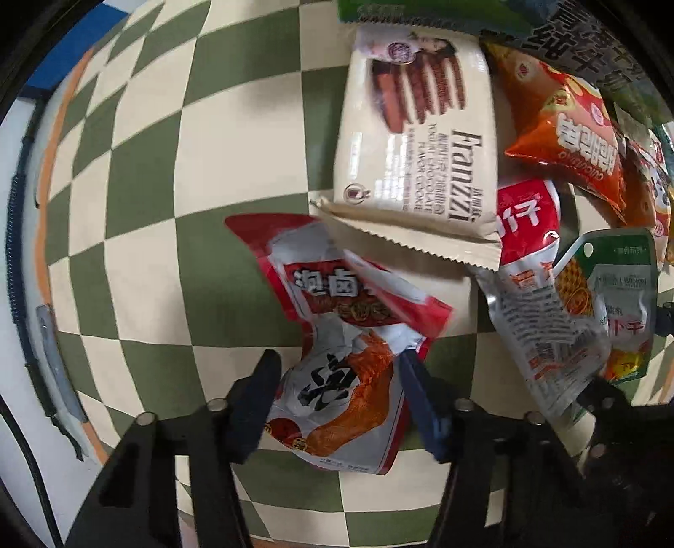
distance from camera to the spot at column 379, row 167? A rough figure will do. Answer in a sentence. Answer: From the viewpoint of this photo, the spot at column 379, row 167 is 0.08 meters away.
Tell me how far into the scene the spot at column 417, row 392 sits, measured from the camera. A rough figure will do. Answer in a sentence. Answer: The spot at column 417, row 392 is at a depth of 0.09 meters.
How much distance separates the camera from the spot at column 260, row 104? A rough figure will do. Answer in a sentence. Answer: Seen from the camera, the spot at column 260, row 104 lies at a depth of 0.10 meters.
how far apart the spot at column 426, row 111 and the spot at column 315, row 75
A rough figure will do. Answer in a sentence. Answer: Going straight from the spot at column 426, row 111 to the spot at column 315, row 75 covers 0.06 meters.
